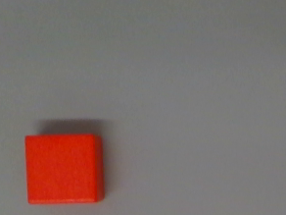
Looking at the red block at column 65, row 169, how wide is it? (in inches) Somewhere near 1.9 inches.
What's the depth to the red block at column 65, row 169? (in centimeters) I'd estimate 38.5 centimeters.
